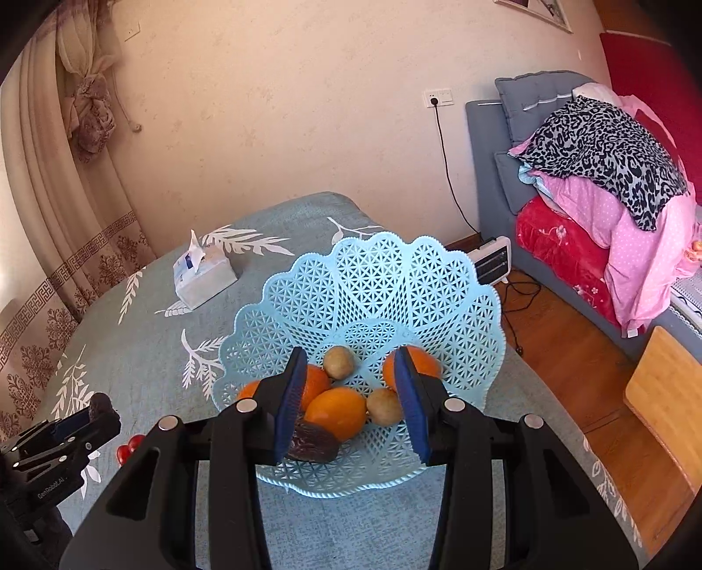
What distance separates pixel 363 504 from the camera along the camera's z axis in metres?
0.131

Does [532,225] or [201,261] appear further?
[532,225]

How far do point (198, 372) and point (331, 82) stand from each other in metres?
1.179

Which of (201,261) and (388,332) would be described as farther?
(201,261)

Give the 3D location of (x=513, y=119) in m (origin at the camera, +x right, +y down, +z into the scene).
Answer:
(0.837, -0.853, 0.971)

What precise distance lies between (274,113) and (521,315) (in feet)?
4.620

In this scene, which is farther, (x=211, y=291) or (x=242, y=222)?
(x=242, y=222)

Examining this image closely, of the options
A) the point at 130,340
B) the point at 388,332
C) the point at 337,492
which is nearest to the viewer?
the point at 337,492

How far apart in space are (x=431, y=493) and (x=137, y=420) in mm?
314

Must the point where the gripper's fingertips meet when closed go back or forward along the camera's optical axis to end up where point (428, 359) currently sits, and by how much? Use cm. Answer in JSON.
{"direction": "forward", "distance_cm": 3.3}

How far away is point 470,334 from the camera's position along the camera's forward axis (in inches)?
6.66

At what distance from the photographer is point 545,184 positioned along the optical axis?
90.9 cm

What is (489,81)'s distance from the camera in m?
1.025

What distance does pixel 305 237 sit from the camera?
1.450 feet

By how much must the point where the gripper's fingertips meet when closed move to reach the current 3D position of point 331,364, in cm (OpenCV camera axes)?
(-1.4, 2.1, 7.1)

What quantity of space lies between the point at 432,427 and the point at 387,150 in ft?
4.191

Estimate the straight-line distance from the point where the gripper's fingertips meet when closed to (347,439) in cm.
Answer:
7.0

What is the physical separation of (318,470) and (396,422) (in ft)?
0.193

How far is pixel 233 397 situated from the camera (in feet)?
0.598

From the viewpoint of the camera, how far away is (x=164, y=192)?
3.069ft

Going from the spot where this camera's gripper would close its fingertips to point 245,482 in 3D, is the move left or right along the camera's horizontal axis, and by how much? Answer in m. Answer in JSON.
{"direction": "left", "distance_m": 0.025}

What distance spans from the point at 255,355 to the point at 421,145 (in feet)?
4.217

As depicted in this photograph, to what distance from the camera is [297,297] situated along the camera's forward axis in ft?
0.862

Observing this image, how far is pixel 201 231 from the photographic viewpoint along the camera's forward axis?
3.540ft

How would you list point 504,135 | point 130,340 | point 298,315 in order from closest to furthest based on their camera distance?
1. point 298,315
2. point 130,340
3. point 504,135

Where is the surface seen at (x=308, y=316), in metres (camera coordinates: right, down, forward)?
(-0.038, 0.028, 0.260)

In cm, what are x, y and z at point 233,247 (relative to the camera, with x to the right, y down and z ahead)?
(-22.1, -7.9, 48.8)
